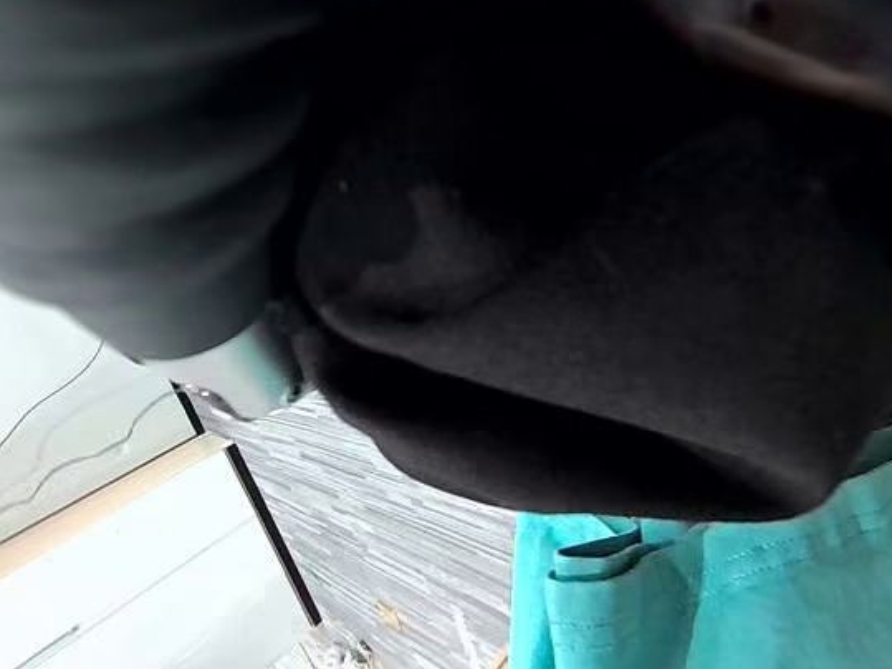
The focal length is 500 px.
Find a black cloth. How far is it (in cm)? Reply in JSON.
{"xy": [616, 274], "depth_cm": 7.4}
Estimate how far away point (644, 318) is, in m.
0.07
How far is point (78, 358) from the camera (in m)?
1.67
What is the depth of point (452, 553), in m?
1.19
